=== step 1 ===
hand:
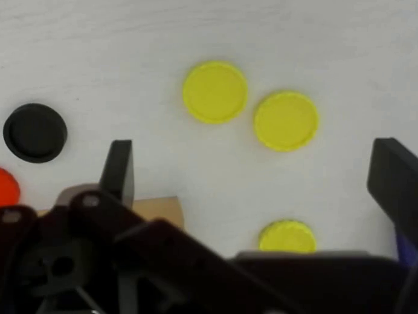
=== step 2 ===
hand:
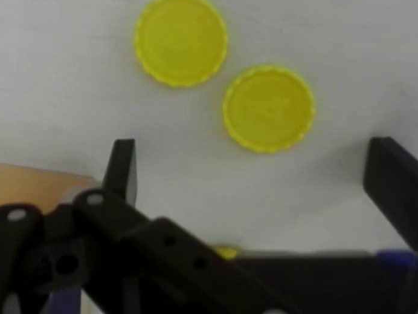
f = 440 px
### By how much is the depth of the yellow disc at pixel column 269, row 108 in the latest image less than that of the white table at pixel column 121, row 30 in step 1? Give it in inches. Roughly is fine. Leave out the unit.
2

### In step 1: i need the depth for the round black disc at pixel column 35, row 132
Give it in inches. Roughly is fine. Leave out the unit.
9

